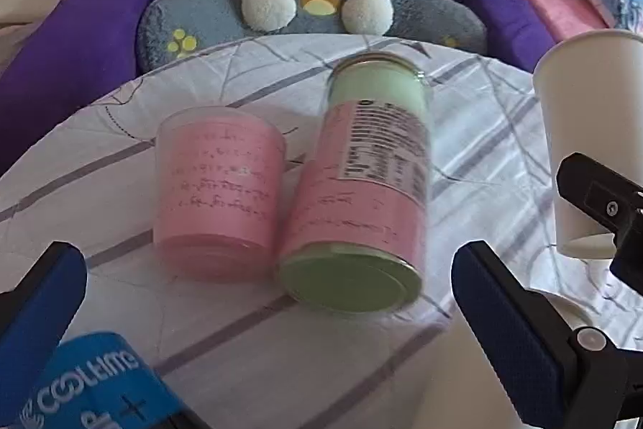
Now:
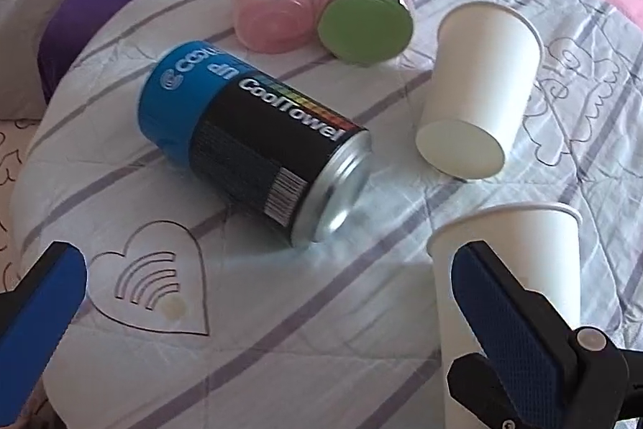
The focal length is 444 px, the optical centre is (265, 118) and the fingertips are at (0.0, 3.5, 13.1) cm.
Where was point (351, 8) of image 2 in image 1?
[331, 264]
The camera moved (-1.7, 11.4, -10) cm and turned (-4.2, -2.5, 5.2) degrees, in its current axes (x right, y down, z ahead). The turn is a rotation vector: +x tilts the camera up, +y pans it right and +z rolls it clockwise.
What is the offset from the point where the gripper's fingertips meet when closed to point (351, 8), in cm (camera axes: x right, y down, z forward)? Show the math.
Match in image 1: (331, 264)
Lens distortion: small
With the camera's turn undone = (331, 264) rotated by (4.2, 2.5, -5.2) degrees = (361, 222)
Shift in y = 222 - 8 = 214 px
Pixels from centre = 222 - 118 = 104 px
Depth = (focal length * move down - pixels from centre * move ahead) / shift = (444 * 11.4 - 104 * (-10)) / 214 = (5061.6 - (-1040)) / 214 = 6101.6 / 214 = 28.5 cm
Right of the camera ~ 5.7 cm
Down from the camera ~ -7.3 cm
From the fingertips = (right, down, depth) - fingertips = (5.7, -7.3, 28.5) - (0.0, 3.5, 13.1) = (5.7, -10.8, 15.4) cm
Between the fingers? no
